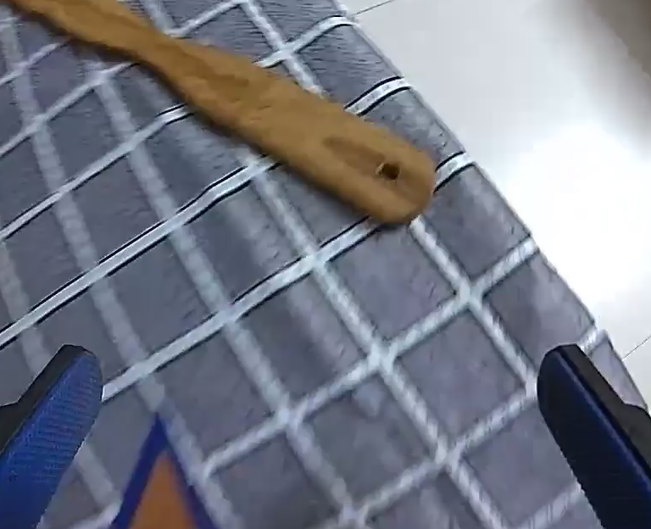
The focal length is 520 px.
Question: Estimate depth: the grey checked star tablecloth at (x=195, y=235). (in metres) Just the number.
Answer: 0.201

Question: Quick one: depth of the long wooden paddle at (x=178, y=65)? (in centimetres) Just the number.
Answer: 21.7

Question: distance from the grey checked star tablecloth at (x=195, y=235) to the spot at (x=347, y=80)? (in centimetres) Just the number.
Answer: 9.4

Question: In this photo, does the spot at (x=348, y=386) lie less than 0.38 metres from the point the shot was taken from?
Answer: yes

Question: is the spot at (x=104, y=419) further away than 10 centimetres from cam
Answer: yes

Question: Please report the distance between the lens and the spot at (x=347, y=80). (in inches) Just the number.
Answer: 8.6

